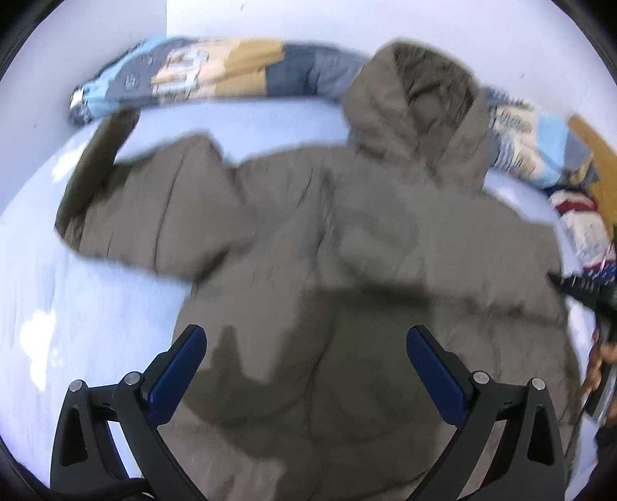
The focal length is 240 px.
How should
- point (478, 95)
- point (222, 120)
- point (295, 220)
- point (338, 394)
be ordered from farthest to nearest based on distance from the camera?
point (222, 120) > point (478, 95) > point (295, 220) > point (338, 394)

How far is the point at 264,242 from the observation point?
17.7 centimetres

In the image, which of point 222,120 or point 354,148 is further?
point 222,120

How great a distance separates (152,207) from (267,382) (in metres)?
0.157

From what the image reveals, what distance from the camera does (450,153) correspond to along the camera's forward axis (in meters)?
0.281

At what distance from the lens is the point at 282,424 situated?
4.78 inches

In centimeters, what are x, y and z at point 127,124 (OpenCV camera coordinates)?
(-21.7, -16.3, 19.0)

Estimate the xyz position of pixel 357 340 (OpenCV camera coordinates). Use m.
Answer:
(0.035, 0.057, 0.154)

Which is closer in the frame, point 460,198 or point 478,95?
point 460,198

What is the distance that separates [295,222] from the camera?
7.79 inches

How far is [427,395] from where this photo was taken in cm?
13.5

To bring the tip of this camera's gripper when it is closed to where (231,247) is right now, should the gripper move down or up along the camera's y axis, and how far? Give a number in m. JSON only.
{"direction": "up", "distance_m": 0.043}

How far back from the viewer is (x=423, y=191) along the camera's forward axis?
0.207 meters

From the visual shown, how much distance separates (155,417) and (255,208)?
0.170 m

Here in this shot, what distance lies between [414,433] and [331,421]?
63mm

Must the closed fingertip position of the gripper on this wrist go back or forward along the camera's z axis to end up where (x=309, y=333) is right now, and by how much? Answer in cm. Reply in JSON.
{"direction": "forward", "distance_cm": 2.3}

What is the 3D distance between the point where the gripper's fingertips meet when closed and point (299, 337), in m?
0.028

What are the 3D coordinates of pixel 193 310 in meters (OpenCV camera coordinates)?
(-0.082, 0.037, 0.155)

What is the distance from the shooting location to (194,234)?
0.156 meters

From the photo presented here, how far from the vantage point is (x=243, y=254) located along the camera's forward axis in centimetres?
16.9

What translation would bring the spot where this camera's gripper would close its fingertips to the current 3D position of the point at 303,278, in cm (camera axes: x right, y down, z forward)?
(-0.2, -2.1, 3.7)

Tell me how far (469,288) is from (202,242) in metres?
0.208

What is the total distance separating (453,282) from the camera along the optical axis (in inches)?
5.98

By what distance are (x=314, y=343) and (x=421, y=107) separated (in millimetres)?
436

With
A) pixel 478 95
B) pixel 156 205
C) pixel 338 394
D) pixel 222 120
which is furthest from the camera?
pixel 222 120

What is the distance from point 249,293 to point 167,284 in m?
0.097

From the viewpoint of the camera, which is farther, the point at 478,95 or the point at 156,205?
the point at 478,95
